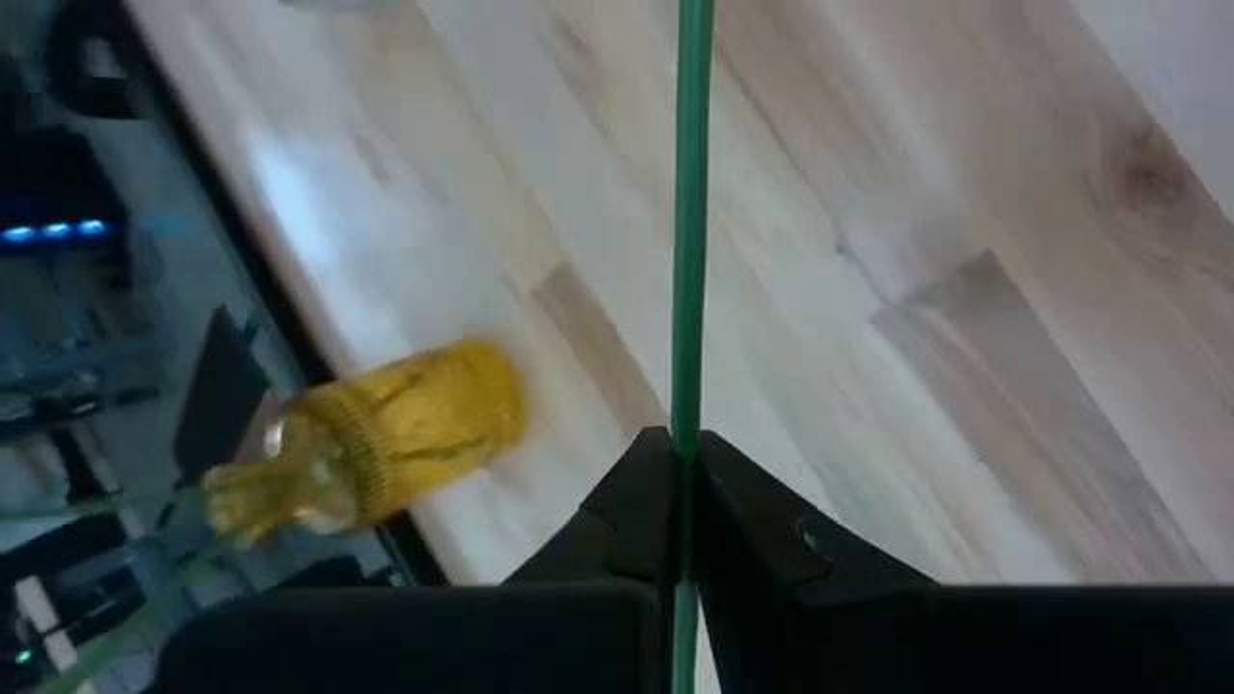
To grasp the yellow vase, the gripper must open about 6.0 cm.
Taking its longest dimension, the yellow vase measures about 13.2 cm.
